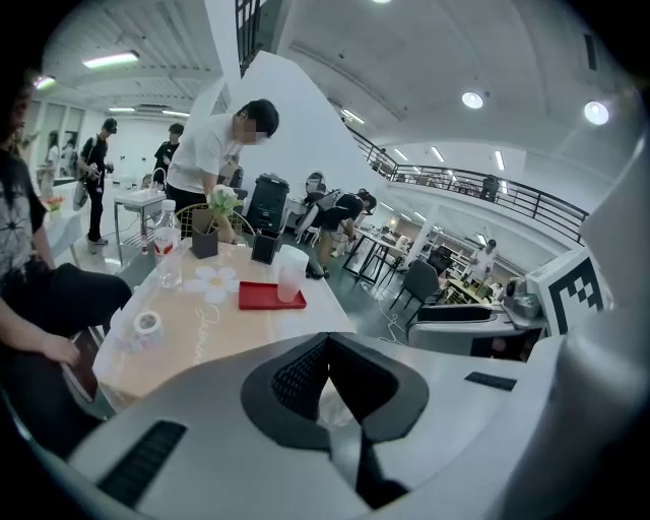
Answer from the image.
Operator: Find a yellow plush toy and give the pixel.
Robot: The camera can't see the yellow plush toy from here.
